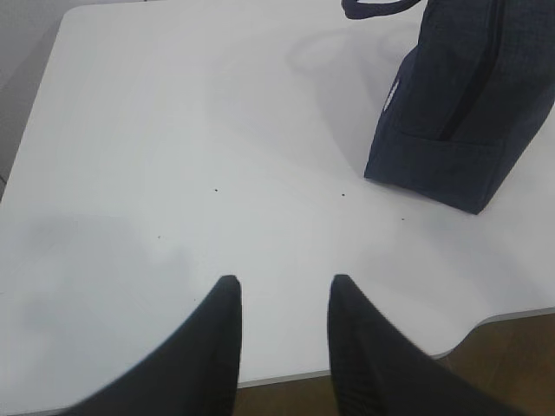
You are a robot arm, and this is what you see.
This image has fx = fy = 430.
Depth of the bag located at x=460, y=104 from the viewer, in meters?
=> Somewhere near 0.333 m.
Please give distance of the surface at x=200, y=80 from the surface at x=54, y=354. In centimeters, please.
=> Best guess: 36.4 cm.
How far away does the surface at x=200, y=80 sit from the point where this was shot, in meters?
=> Close to 0.568 m.
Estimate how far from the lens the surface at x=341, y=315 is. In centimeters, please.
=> The camera is 9.7 cm from the surface at x=341, y=315.
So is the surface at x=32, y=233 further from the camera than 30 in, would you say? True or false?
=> False
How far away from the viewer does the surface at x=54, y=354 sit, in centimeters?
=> That's 35.7 cm.
